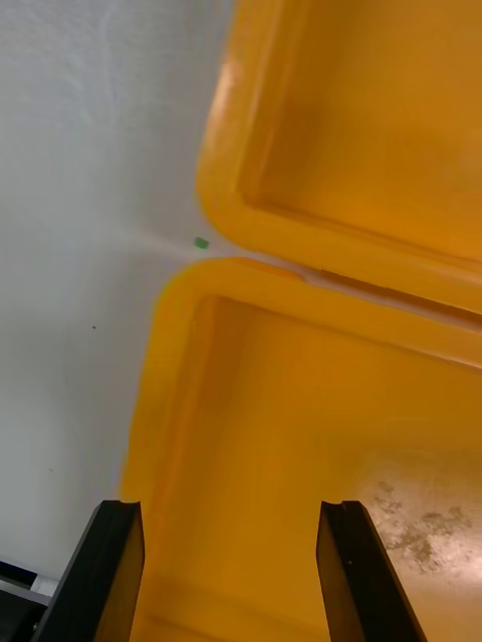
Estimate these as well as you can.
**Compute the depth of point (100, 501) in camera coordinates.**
Estimated at 11.0 in.

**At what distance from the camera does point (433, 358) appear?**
8.8 in, roughly.

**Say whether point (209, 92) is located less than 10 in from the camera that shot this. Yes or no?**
yes

